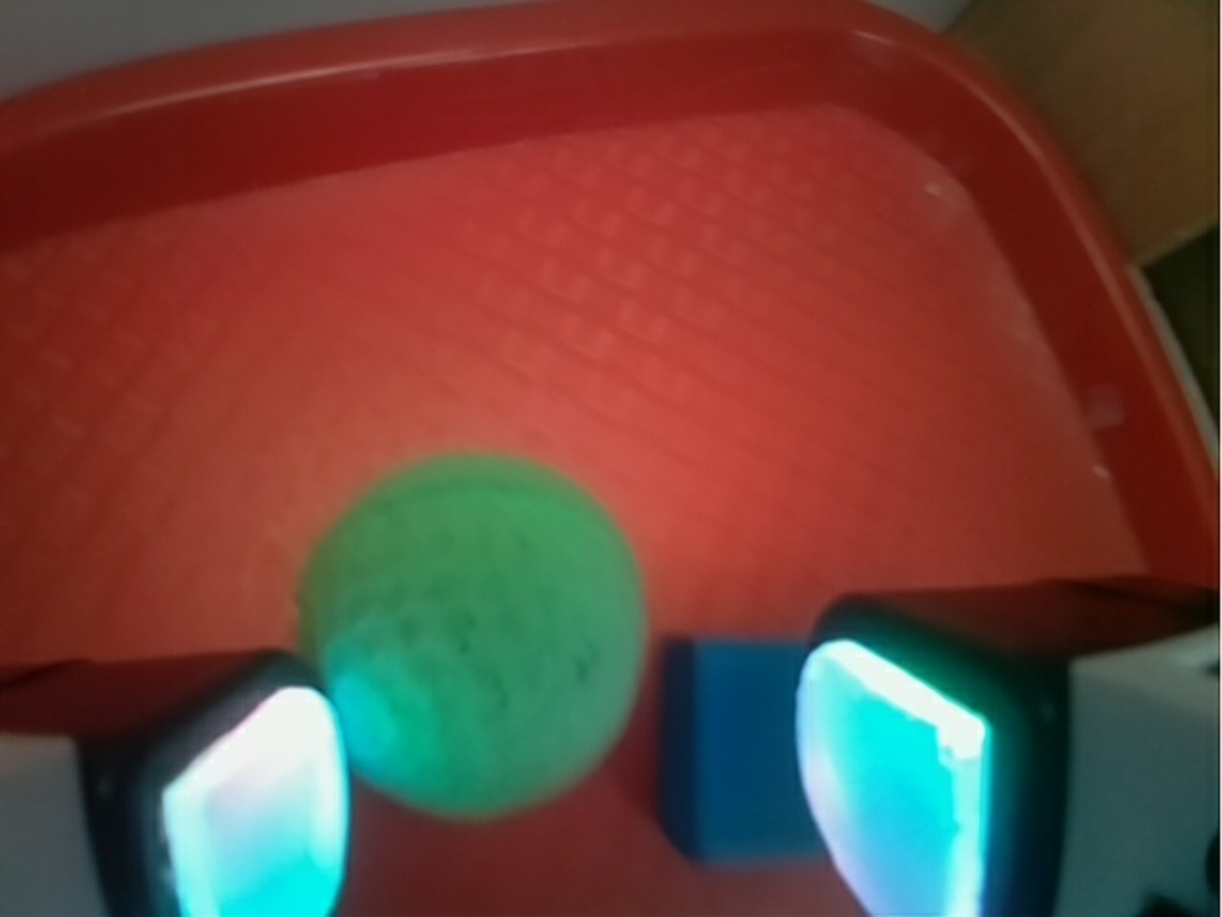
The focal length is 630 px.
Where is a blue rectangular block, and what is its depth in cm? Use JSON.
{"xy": [732, 784], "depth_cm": 8.4}
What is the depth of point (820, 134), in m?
0.138
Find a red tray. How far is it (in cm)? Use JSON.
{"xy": [753, 266], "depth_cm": 12.6}
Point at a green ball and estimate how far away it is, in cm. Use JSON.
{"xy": [472, 606], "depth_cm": 6.6}
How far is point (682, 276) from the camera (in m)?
0.122
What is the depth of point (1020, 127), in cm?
13.2
